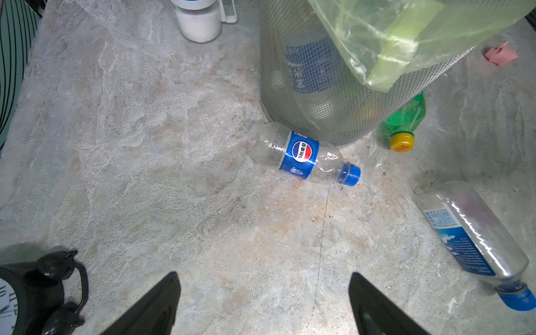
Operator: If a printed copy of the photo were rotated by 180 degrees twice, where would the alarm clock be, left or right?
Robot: left
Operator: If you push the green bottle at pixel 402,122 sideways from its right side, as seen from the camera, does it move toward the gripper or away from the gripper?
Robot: toward the gripper
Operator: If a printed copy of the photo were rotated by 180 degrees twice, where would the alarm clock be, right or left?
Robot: left
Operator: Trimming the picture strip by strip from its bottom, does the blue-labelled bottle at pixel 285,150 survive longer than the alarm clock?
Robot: yes
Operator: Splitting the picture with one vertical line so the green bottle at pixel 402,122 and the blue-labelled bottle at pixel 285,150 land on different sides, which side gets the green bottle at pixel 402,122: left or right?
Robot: right
